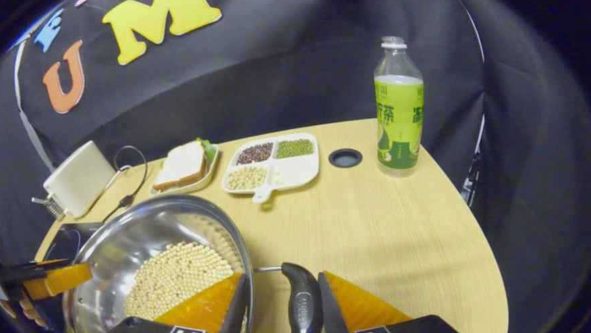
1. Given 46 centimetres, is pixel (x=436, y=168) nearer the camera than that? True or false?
True
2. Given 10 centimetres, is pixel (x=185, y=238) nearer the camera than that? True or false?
False
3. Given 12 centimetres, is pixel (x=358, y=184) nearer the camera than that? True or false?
False
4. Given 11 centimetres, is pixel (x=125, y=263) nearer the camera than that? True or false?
False
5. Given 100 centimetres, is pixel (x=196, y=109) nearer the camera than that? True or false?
True
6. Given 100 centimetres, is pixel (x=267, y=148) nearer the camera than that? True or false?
True
